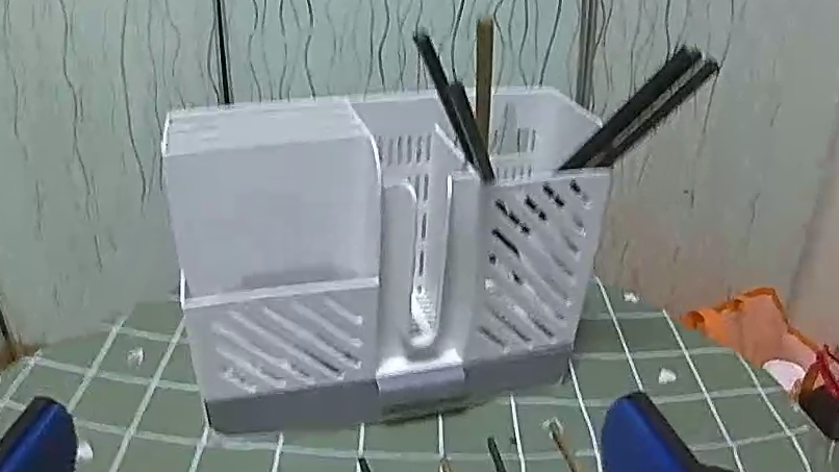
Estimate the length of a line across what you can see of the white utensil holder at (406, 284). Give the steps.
Actual span ≈ 23.7 cm
Opposite edges: (182, 273), (598, 244)
Span in pixels = sqrt((598 - 182)^2 + (273 - 244)^2) = 417 px
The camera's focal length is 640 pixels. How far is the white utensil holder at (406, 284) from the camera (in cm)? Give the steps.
Depth = focal length * actual span / span in pixels = 640 * 23.7 / 417 = 36.4 cm
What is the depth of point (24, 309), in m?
0.994
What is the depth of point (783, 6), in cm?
65.8
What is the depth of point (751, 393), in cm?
38.2
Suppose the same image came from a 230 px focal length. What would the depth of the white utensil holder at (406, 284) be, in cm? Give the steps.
Depth = focal length * actual span / span in pixels = 230 * 23.7 / 417 = 13.1 cm
